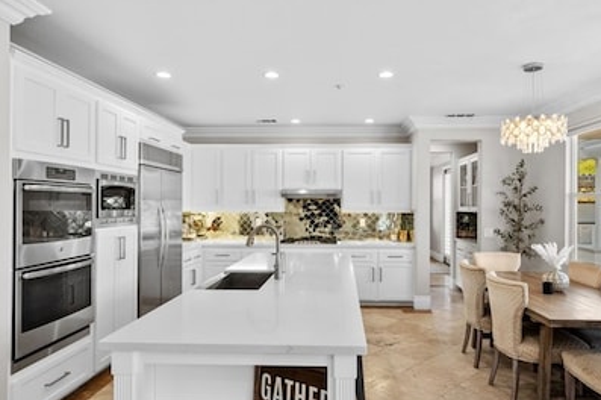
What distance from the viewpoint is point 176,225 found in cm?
493

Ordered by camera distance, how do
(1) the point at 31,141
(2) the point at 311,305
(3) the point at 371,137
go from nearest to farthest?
1. (2) the point at 311,305
2. (1) the point at 31,141
3. (3) the point at 371,137

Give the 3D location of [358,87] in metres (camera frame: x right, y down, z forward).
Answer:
(0.60, -1.14, 4.14)

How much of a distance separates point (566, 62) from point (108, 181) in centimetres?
394

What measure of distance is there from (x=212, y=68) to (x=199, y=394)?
2748mm

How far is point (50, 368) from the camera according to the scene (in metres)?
2.89

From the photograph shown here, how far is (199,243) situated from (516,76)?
4.42 meters

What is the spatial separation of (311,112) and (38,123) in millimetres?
3225

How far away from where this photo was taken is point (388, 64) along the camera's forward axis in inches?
137

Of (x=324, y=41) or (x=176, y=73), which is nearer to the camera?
(x=324, y=41)

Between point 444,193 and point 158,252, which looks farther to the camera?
point 444,193

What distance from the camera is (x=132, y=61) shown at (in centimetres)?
355

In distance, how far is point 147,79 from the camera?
4.05m

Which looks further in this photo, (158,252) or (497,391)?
(158,252)

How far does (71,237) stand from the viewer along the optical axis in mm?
3047

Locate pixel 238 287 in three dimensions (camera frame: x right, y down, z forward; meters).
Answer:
(-0.47, 0.69, 3.26)

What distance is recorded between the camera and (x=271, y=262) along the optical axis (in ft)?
11.8

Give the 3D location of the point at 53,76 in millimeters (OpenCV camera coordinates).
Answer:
(-1650, -830, 2905)

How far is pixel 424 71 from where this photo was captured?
3.64 m

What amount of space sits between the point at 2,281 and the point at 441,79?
3705 mm

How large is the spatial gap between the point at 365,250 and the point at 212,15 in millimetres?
3921

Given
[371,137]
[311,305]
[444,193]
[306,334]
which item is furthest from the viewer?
[444,193]

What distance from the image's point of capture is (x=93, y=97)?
132 inches
